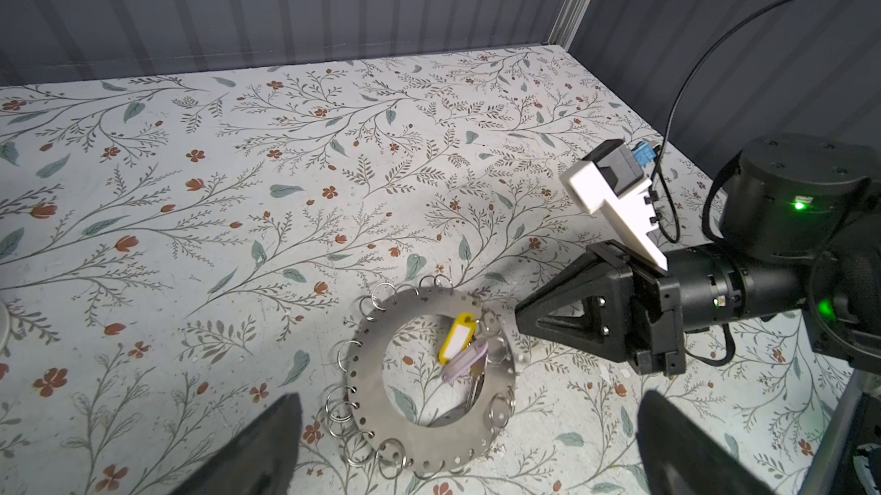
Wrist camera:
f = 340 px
**Please find the distance between the yellow tag at column 456, row 338 and the gripper's fingertips. I need it in cm. Number only.**
21.2

